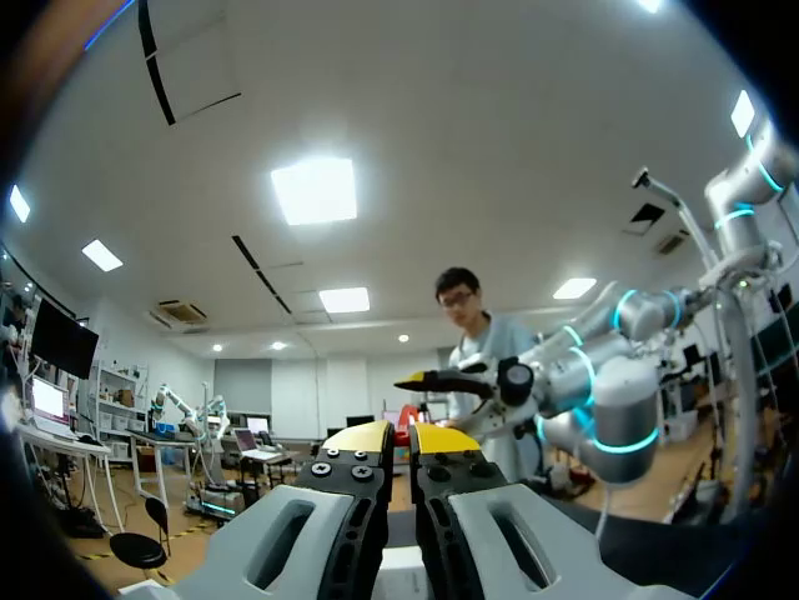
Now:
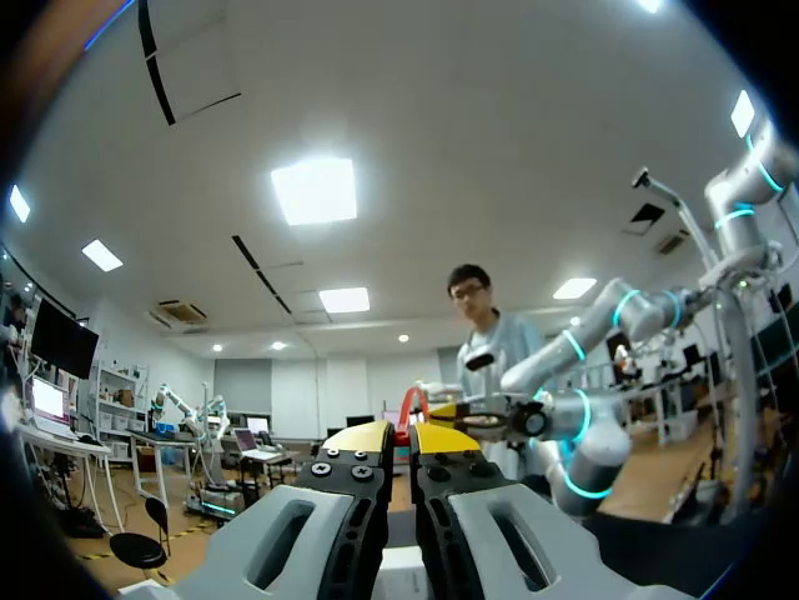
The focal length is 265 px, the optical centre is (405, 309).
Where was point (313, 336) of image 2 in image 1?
[313, 336]
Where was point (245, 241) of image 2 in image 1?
[245, 241]
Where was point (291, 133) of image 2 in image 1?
[291, 133]
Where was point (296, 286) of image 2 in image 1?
[296, 286]
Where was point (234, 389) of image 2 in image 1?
[234, 389]
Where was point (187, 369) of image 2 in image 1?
[187, 369]
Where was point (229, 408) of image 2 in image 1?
[229, 408]
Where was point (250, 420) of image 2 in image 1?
[250, 420]
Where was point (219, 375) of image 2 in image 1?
[219, 375]
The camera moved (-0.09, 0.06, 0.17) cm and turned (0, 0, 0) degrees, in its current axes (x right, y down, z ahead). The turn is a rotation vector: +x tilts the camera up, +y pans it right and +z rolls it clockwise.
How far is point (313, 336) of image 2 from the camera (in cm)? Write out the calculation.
Match in image 1: (313, 336)
Lens distortion: small
Corrected for the turn = (313, 336) rotated by (0, 0, 0) degrees = (313, 336)
Disparity in x = 313 - 313 = 0 px, too small to triangulate
Depth by eye ≈ 415.8 cm
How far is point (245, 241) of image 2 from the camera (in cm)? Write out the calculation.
Match in image 1: (245, 241)
Lens distortion: too large to triangulate
Depth by eye ≈ 208.4 cm
